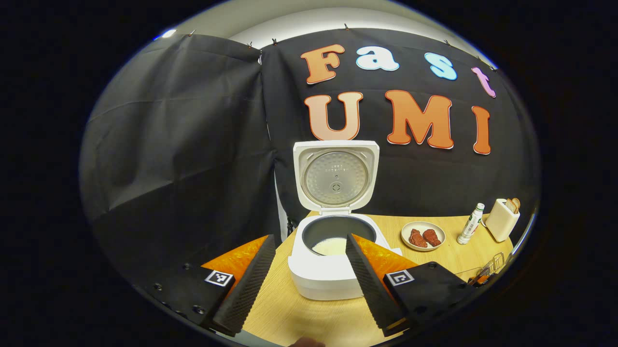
How far is the plate at (423, 236) from where the picture was taken (cm)? No need to be exact. Answer in a sentence. The plate at (423, 236) is at a depth of 44 centimeters.
Camera distance of the rice cooker at (328, 269) (cm)? No need to be exact. Answer in a sentence. The distance from the camera to the rice cooker at (328, 269) is 23 centimeters.
Camera distance of the little white rice at (330, 246) (cm)? No need to be exact. Answer in a sentence. The camera is separated from the little white rice at (330, 246) by 45 centimeters.
checking depth order, the spot at (310, 106) or the lid at (337, 176) nearer the camera? Answer in a sentence. Between the spot at (310, 106) and the lid at (337, 176), the lens is nearest to the lid at (337, 176).
distance camera the spot at (329, 255)
Report lengths in cm. No need to be exact. Answer in a sentence. The distance from the camera to the spot at (329, 255) is 41 centimeters.
ok so the spot at (406, 260) and the spot at (341, 189), which one is further away from the camera in this shot
Answer in a sentence. Between the spot at (406, 260) and the spot at (341, 189), the one lying at greater depth is the spot at (341, 189).
Where along the depth axis is the spot at (203, 258), counting from the camera (cm)? No need to be exact. Answer in a sentence. Relative to the camera, the spot at (203, 258) sits at a depth of 51 centimeters.
